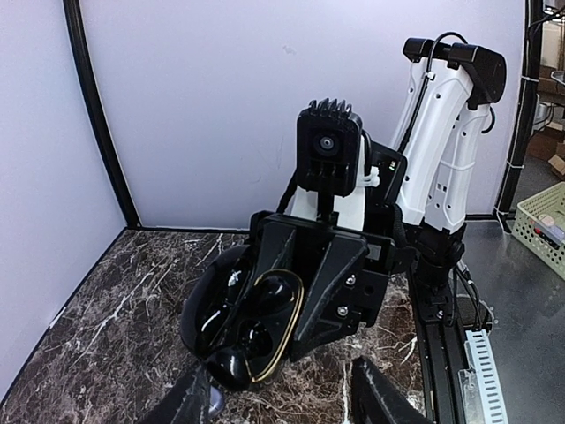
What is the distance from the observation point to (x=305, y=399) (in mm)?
366

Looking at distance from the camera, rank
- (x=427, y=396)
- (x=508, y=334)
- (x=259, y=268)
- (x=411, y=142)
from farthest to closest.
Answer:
1. (x=508, y=334)
2. (x=427, y=396)
3. (x=411, y=142)
4. (x=259, y=268)

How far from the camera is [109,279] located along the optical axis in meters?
0.611

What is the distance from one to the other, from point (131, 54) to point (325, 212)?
0.640 m

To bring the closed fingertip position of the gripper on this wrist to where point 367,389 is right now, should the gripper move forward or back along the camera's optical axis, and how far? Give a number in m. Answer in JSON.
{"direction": "back", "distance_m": 0.019}

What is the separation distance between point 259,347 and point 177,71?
0.637 m

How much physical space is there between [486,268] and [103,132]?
96.0 centimetres

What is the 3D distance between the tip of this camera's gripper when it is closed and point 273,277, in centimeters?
4.2

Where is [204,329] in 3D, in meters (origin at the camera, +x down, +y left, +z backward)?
(0.043, 0.026, -0.104)

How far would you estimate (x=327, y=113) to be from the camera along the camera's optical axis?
0.156 meters

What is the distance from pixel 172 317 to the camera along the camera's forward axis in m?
0.514

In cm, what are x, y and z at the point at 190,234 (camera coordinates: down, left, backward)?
(5.3, 20.8, -72.5)

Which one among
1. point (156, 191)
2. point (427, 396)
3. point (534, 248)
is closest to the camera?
point (427, 396)

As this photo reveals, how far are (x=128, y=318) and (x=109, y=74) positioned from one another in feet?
1.856

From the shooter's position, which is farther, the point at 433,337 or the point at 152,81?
the point at 152,81

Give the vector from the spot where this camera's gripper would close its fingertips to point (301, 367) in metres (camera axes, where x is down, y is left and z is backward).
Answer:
(0.176, -0.037, -0.320)

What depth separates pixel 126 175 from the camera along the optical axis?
78.0 centimetres

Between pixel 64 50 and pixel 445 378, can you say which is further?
pixel 64 50

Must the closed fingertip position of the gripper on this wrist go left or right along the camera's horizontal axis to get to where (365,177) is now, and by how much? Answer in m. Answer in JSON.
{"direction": "right", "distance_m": 0.057}

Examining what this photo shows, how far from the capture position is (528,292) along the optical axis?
0.431 m

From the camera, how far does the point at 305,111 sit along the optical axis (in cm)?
16.1

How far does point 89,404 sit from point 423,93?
25.09 inches

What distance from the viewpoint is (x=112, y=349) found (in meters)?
0.454

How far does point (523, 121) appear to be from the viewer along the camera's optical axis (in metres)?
0.481

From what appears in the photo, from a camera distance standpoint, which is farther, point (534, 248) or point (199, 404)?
point (534, 248)

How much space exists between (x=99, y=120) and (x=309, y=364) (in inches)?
28.99

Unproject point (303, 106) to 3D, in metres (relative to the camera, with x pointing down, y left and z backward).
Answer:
(-0.218, -0.058, -0.594)
